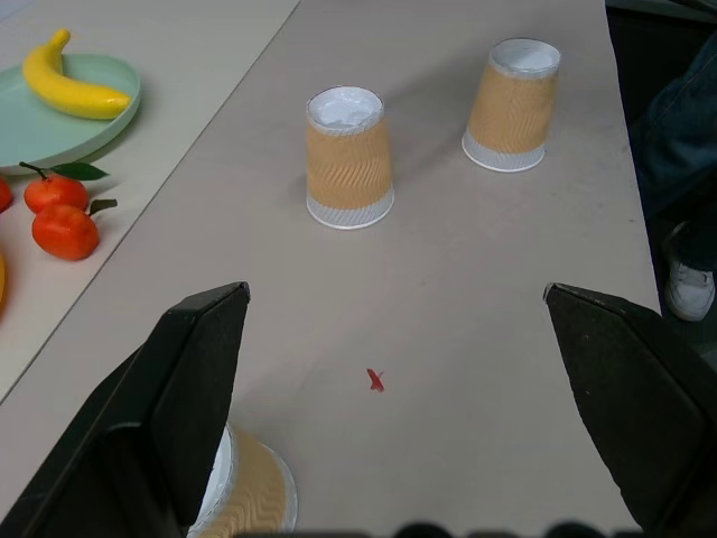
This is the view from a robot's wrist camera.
### What distance separates the spot at [391, 220] from the camera?
343 millimeters from the camera.

### Check whether the distance from the camera to the spot at [611, 386] exceeds 34 millimeters.
yes

### Check whether the distance from the camera to the spot at [594, 226] exceeds 500 millimeters.
no

